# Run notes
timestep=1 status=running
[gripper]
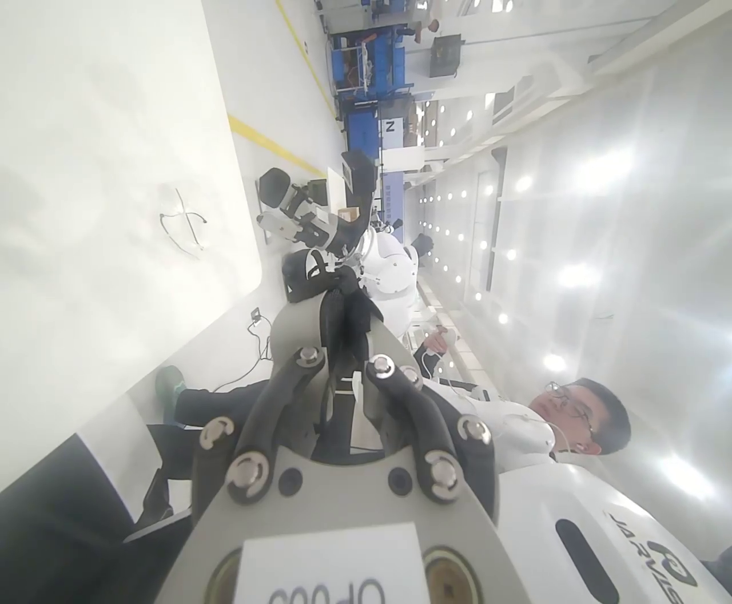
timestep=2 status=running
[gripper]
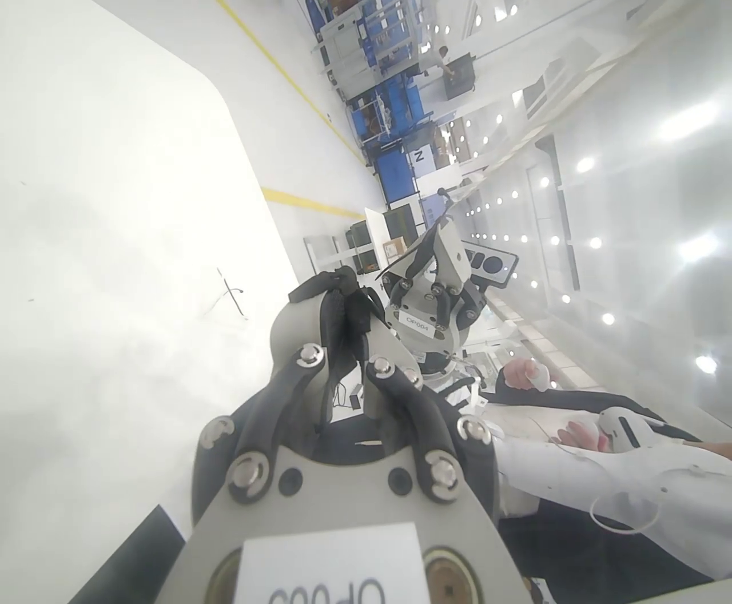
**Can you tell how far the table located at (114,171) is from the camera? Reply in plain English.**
Depth: 31 cm.

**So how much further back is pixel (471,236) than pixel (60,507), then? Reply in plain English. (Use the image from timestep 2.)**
Depth difference is 640 cm.

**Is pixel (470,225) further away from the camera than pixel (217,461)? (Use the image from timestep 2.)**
Yes.

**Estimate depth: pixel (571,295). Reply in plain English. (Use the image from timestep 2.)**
That's 524 cm.

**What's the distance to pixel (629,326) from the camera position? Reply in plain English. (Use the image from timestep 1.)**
I'd say 346 cm.

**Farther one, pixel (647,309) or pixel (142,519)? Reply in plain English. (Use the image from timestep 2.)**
Pixel (647,309), it's more distant.

